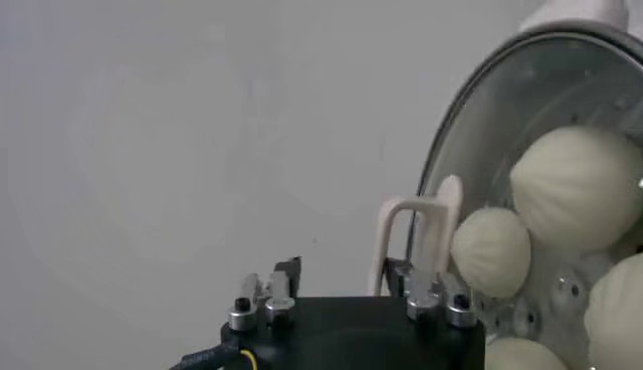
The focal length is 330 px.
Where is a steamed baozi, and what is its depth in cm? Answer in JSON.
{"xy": [492, 246], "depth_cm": 27.2}
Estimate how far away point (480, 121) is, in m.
0.281
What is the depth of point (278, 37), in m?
0.515
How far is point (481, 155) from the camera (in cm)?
29.9
